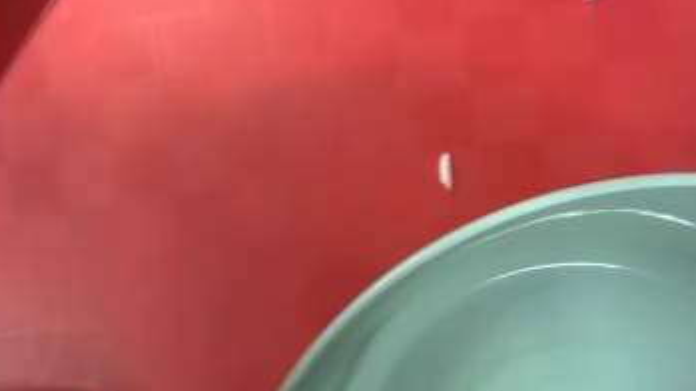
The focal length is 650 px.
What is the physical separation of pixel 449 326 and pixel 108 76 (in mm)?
88

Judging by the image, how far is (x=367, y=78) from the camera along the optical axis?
133 millimetres

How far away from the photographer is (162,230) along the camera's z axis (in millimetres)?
136

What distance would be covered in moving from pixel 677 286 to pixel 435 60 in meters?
0.061

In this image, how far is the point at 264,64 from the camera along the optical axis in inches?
5.27

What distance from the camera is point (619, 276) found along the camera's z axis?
126 millimetres

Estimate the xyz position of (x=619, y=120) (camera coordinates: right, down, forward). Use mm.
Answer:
(52, -14, 129)

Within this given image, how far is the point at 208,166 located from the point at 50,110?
0.038 metres

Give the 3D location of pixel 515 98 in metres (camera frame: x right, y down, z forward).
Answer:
(0.033, -0.019, 0.131)

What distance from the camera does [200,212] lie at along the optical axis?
135mm

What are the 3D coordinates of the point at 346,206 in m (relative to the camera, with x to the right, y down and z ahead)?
(-0.001, 0.002, 0.133)

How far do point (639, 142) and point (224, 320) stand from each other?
0.090m

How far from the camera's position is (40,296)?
0.138 m

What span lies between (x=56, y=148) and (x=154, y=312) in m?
0.042

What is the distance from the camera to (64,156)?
0.137 meters

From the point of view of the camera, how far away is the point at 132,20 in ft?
0.445

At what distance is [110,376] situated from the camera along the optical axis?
0.451 ft

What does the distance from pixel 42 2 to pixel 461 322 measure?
0.111 meters
